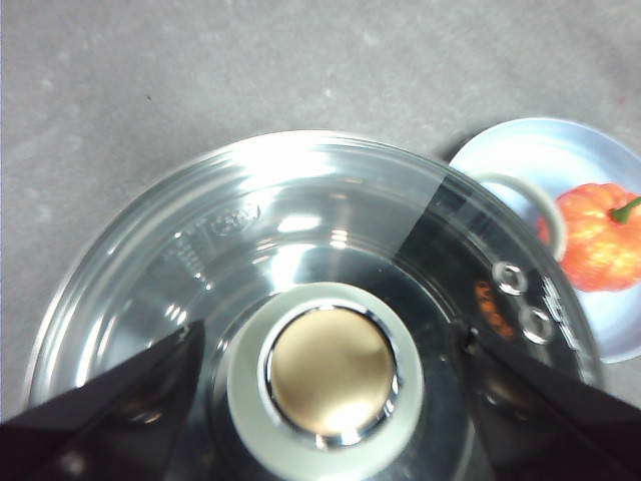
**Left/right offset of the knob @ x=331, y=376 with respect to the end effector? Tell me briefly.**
Best guess: 0.1 cm to the right.

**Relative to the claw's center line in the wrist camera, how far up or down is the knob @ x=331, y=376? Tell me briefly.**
The knob @ x=331, y=376 is 1.6 cm down.

